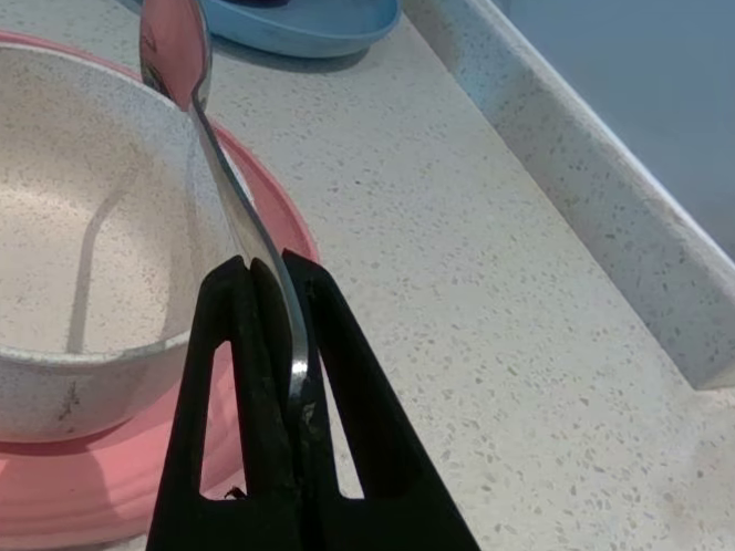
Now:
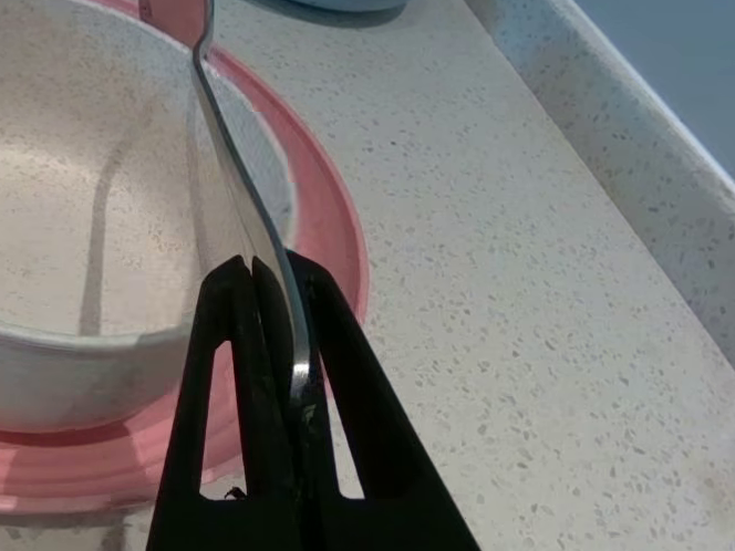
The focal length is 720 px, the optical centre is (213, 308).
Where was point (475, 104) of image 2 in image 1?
[437, 141]
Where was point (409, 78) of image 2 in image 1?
[373, 118]
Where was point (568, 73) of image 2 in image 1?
[525, 108]
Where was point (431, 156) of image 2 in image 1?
[395, 193]
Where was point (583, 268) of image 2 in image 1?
[544, 295]
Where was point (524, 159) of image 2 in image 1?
[485, 192]
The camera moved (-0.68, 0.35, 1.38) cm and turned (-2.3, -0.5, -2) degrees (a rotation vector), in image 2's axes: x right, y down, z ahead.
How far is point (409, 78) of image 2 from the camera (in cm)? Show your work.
Same point in image 1: (373, 118)
Lens distortion: small
With the camera's turn undone = (373, 118) rotated by (2.3, 0.5, 2) degrees = (389, 92)
Disparity in x = 389 - 409 = -20 px
Pixels from centre = 389 - 213 = 176 px
Depth = (focal length × move right - pixels from centre × move ahead) / disparity = (720 × (-0.68) - 176 × 1.38) / (-20) = (-489.6 - 242.88) / (-20) = -732.48 / (-20) = 36.6 cm
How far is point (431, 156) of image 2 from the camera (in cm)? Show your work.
Same point in image 1: (395, 193)
Lens distortion: small
With the camera's turn undone = (395, 193) rotated by (2.3, 0.5, 2) degrees = (407, 169)
Disparity in x = 407 - 431 = -24 px
Pixels from centre = 407 - 213 = 194 px
Depth = (focal length × move right - pixels from centre × move ahead) / disparity = (720 × (-0.68) - 194 × 1.38) / (-24) = (-489.6 - 267.72) / (-24) = -757.32 / (-24) = 31.6 cm
